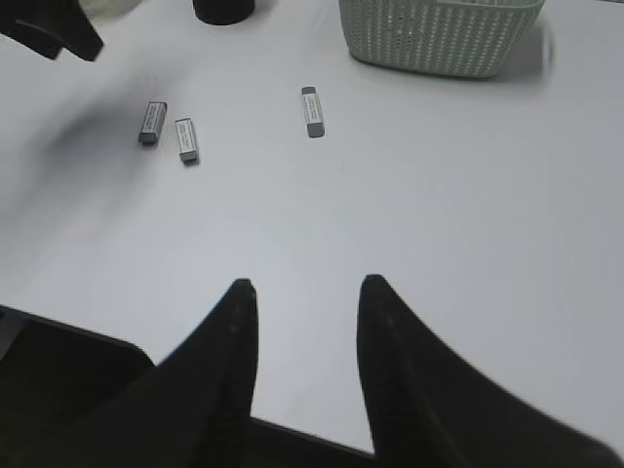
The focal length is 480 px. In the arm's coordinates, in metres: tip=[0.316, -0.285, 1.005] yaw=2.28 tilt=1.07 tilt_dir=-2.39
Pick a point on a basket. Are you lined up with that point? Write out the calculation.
Basket: pixel (439, 34)
Spot straight below the gripper: (336, 465)
Error right in the picture: about 0.116 m
Error up in the picture: about 0.351 m
Picture right, in the arm's axes = (cos(yaw), sin(yaw)) = (cos(2.28), sin(2.28)) = (-0.651, 0.759)
Picture up, in the arm's axes = (-sin(yaw), cos(yaw)) = (-0.759, -0.651)
Move = error right * picture right + error up * picture up = 0.116 * (-0.651, 0.759) + 0.351 * (-0.759, -0.651) = (-0.342, -0.140) m
Goal = tip + move = (0.316, -0.285) + (-0.342, -0.140) = (-0.026, -0.425) m
Distance to move = sqrt((-0.342)^2 + (-0.140)^2) = 0.370 m
Lined up (within 0.02 m)? 0.370 >= 0.02, so no
